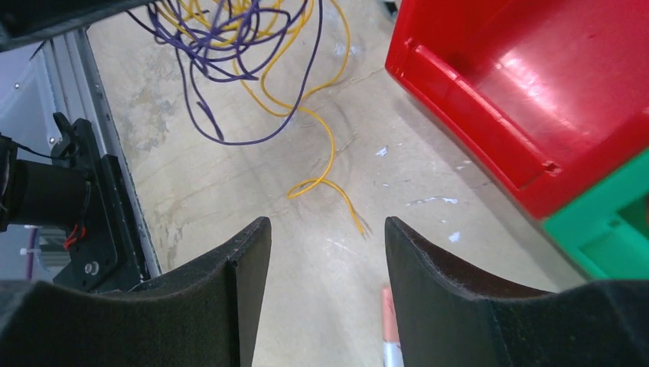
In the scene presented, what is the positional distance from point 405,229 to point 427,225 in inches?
3.45

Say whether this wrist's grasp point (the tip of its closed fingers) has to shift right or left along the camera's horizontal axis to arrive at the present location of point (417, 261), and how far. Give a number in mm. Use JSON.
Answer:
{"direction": "right", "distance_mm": 26}

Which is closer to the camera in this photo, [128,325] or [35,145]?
[128,325]

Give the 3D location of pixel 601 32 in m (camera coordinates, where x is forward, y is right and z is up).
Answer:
(0.176, 0.145, 0.084)

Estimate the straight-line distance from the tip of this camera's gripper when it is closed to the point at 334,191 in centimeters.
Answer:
8.7

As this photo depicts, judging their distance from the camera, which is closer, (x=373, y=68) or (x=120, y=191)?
(x=373, y=68)

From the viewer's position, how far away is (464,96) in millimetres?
164

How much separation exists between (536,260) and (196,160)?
275 millimetres

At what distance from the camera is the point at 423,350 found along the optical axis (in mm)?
88

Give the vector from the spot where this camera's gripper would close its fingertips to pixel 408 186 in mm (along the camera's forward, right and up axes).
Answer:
(63, 51, 17)

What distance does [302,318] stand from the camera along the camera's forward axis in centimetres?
23.1

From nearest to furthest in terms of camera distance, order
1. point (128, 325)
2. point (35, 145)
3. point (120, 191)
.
point (128, 325) → point (120, 191) → point (35, 145)

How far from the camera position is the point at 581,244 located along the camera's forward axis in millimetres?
136

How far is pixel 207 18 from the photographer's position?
33.0 centimetres

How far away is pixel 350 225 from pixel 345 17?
0.526 ft

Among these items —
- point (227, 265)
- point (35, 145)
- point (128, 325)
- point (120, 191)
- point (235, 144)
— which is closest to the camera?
point (128, 325)

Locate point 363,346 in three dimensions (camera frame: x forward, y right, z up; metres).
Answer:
(0.209, 0.021, -0.099)

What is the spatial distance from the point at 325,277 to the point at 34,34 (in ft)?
0.64

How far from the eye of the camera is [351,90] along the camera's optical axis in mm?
242

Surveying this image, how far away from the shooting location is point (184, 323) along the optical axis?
0.06m

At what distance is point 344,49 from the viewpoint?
25.1 centimetres

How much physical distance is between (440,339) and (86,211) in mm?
387

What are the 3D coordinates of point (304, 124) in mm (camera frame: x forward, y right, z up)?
(257, -21, 50)

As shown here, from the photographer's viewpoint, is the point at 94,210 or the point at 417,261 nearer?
the point at 417,261

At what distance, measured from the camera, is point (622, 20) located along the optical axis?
17.3 centimetres

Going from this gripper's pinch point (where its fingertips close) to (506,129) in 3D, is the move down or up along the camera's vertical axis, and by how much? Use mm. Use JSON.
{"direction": "up", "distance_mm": 42}

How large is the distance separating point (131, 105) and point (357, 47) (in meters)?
0.27
